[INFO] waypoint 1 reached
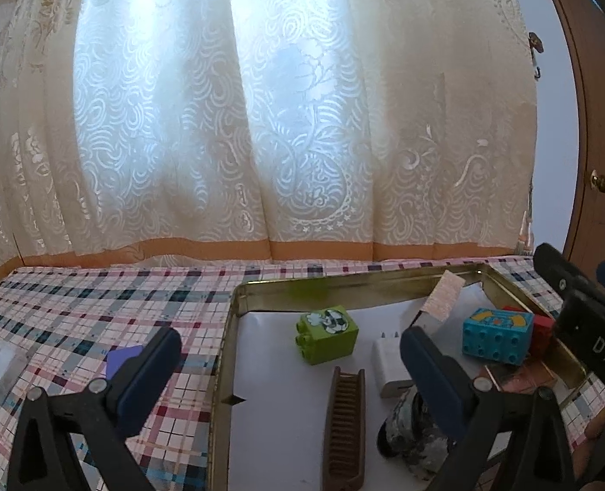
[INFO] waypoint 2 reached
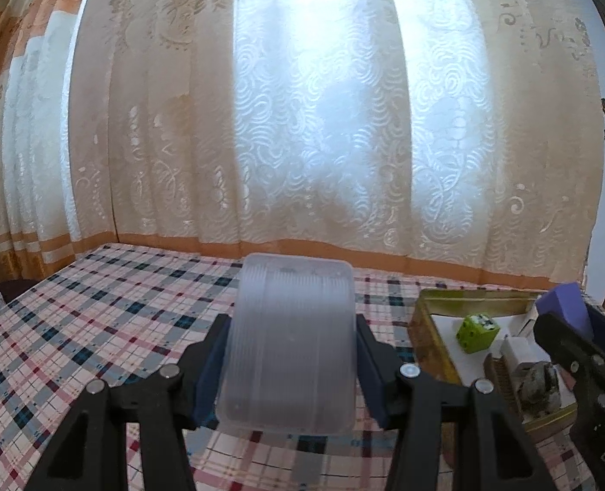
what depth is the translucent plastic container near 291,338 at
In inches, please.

3.9 inches.

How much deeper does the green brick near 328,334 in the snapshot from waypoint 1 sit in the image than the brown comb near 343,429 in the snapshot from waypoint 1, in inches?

2.4 inches.

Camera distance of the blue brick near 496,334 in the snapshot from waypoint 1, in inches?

6.4 inches.

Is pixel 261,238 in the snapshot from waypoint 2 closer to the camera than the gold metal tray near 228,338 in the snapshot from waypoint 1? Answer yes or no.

No.

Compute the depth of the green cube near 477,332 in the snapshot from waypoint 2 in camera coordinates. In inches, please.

8.7 inches.

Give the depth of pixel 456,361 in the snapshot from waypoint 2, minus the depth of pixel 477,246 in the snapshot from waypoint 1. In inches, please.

-6.3 inches.

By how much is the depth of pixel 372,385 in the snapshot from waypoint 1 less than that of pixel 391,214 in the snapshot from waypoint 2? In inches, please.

8.3 inches.

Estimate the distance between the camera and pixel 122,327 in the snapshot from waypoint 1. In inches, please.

9.3 inches.

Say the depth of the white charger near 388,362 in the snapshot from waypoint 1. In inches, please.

6.9 inches.

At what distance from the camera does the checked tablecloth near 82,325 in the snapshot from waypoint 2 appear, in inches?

9.3 inches.

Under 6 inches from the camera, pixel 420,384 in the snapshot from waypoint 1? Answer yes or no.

Yes.

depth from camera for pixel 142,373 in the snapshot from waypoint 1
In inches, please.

2.6 inches.

